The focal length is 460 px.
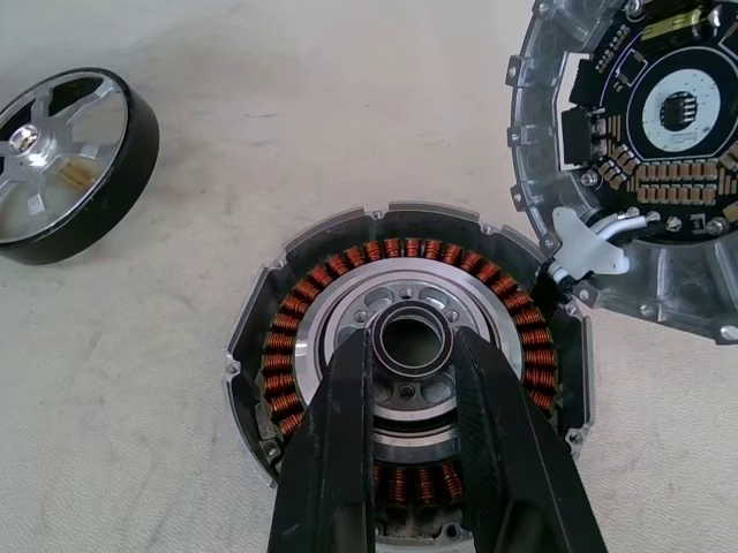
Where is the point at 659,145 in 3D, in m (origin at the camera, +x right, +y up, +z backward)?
(0.061, 0.027, -0.093)

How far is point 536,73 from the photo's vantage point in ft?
0.356

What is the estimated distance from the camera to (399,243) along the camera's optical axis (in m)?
0.121

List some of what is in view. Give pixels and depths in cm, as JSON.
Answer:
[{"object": "motor housing", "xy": [408, 379], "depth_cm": 9.8}]

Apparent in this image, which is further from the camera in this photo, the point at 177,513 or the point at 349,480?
the point at 177,513

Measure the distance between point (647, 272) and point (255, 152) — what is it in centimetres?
15.9

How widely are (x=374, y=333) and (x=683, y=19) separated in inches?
3.37

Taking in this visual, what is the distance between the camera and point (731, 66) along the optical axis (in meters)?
0.080

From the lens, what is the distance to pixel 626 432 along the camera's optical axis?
120 millimetres

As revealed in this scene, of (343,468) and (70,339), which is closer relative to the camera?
(343,468)

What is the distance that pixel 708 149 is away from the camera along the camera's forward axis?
0.086 meters

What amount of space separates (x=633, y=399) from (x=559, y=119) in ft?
0.260

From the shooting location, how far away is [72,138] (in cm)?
17.8

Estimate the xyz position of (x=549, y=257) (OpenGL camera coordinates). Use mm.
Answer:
(48, 5, -116)

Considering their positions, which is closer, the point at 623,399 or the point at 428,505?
the point at 428,505

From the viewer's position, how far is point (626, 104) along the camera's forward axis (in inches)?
3.76

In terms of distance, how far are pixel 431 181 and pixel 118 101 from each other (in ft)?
0.436

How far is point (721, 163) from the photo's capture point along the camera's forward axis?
0.085 meters
